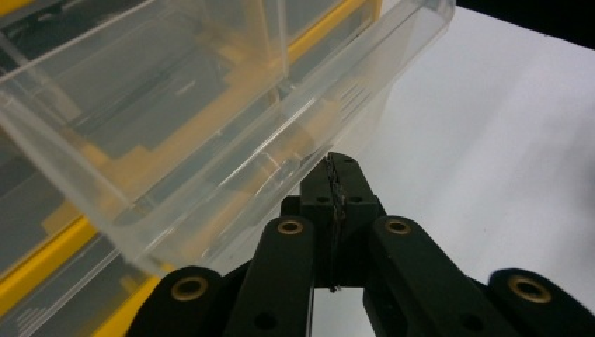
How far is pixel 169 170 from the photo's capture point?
0.17m

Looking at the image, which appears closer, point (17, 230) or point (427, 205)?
point (17, 230)

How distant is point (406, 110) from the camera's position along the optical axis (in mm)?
321

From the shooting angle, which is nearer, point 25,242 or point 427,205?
point 25,242

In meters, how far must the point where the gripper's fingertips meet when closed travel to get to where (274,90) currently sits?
0.11

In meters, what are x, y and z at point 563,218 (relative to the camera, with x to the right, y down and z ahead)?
(0.222, 0.041, 0.252)

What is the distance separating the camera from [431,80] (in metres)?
0.34

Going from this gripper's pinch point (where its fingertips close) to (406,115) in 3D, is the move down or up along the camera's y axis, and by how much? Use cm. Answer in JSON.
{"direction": "up", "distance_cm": 6.3}

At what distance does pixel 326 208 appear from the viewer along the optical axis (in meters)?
0.08

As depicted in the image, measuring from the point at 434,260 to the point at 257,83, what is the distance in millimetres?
153

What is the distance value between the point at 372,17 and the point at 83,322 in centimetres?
30.5

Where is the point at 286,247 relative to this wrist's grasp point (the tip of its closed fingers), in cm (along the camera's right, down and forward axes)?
(-1.2, 1.0, -4.5)

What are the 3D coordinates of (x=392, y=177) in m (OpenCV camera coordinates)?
(0.087, 0.008, 0.280)

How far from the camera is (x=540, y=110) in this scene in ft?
1.02

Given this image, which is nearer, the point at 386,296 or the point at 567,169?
the point at 386,296

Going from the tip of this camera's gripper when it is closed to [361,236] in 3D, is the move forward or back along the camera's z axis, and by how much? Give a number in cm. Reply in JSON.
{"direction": "back", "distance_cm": 3.0}

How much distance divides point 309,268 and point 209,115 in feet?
0.45

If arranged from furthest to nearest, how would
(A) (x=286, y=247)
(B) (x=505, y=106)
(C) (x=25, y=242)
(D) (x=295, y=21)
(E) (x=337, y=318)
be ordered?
1. (B) (x=505, y=106)
2. (E) (x=337, y=318)
3. (D) (x=295, y=21)
4. (C) (x=25, y=242)
5. (A) (x=286, y=247)

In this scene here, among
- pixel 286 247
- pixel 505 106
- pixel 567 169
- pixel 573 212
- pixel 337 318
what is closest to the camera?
pixel 286 247

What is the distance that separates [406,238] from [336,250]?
2.1 centimetres

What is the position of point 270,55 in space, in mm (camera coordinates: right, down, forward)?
(-17, -70, 189)

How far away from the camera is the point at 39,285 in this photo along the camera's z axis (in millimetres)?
140

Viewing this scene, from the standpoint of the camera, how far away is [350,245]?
0.08m

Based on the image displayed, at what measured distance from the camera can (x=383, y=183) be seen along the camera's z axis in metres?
0.28

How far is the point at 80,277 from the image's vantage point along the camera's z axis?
0.15m

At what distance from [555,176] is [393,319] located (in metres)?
0.29

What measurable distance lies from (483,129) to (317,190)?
28.1 centimetres
